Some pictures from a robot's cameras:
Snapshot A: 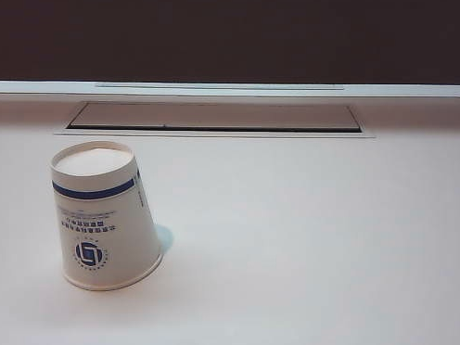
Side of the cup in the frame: left.
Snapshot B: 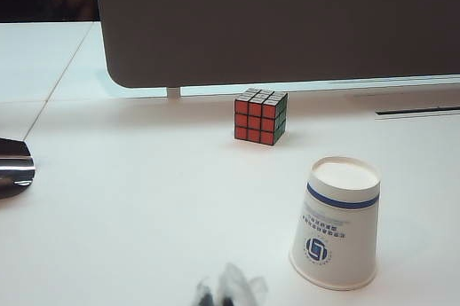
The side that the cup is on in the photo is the right.
